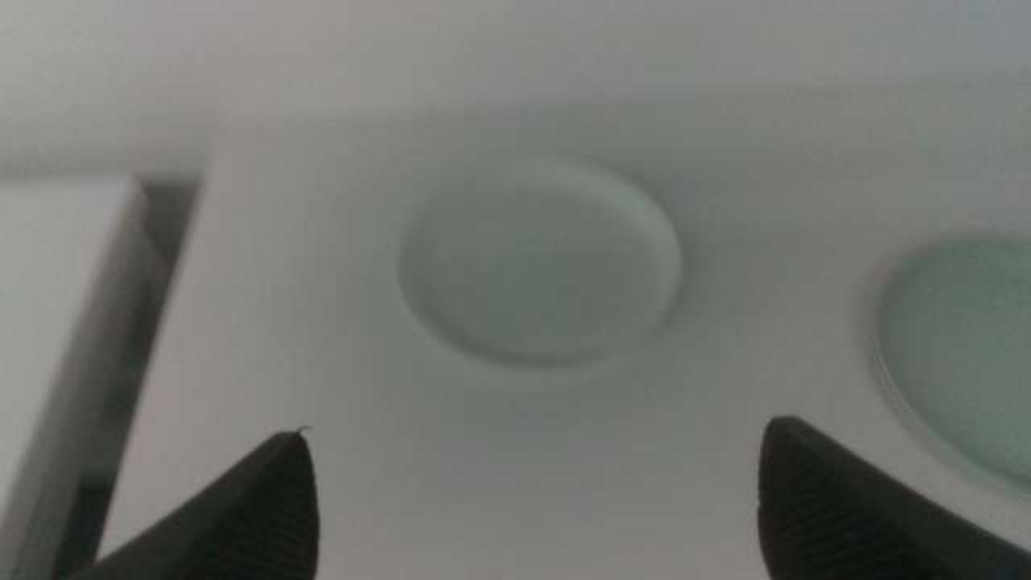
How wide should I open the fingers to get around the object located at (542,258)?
My estimate is 18.3 cm.

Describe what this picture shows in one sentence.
A dim, blurry view past two dark gripper fingers shows two round, shallow dishes on a pale surface, one near the middle and a greener one cut off at the right edge.

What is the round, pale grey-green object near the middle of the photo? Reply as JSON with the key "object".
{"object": "shallow dish or plate"}

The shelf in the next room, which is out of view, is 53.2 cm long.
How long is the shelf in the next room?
The shelf in the next room is 53.2 cm long.

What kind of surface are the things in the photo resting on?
A plain, pale flat surface

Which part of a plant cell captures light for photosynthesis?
The chloroplast captures light for photosynthesis.

